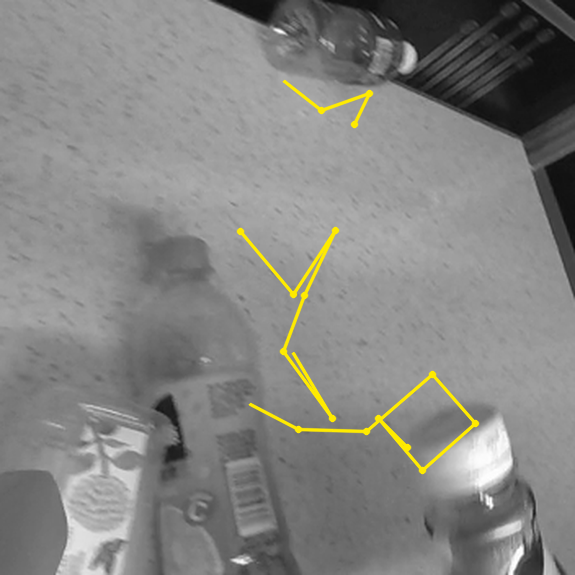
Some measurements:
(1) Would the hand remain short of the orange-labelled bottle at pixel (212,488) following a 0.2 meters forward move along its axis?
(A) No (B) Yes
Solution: (A)
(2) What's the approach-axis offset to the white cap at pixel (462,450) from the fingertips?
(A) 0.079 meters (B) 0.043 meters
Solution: (A)
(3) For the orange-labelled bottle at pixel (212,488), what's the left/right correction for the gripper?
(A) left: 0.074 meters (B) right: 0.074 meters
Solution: (A)
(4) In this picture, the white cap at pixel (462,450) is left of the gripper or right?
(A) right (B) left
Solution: (A)
